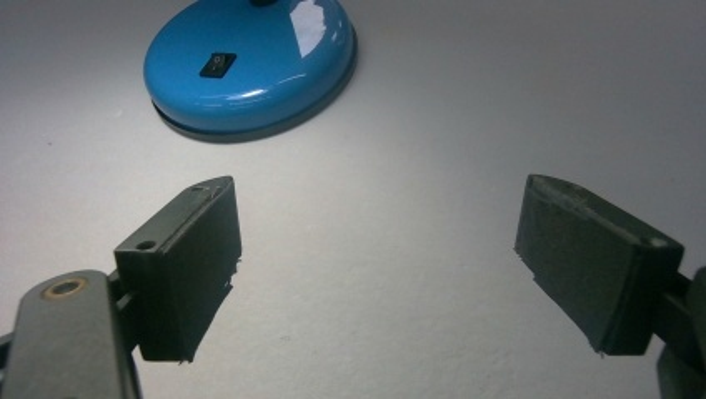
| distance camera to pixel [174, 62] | 22.3cm |
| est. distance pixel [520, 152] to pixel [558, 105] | 4.1cm |
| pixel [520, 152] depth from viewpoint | 18.6cm |
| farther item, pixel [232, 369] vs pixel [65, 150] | pixel [65, 150] |
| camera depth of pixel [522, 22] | 24.0cm |
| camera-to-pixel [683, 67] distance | 20.3cm |
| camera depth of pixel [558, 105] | 19.9cm |
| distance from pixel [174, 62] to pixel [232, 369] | 18.3cm |
